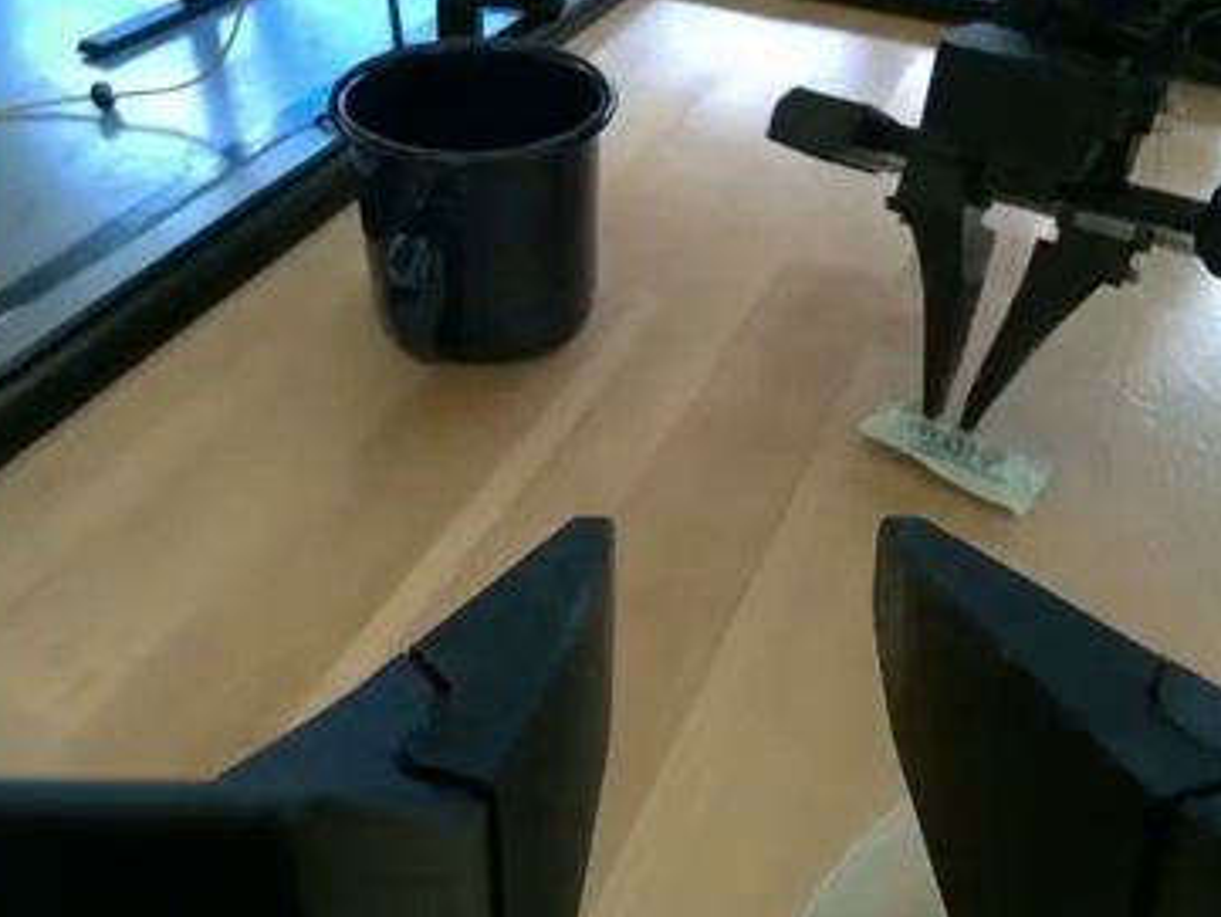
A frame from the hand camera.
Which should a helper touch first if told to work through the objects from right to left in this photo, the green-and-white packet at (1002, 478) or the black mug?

the green-and-white packet

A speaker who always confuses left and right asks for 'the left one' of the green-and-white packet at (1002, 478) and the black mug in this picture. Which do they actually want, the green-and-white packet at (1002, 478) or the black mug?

the green-and-white packet

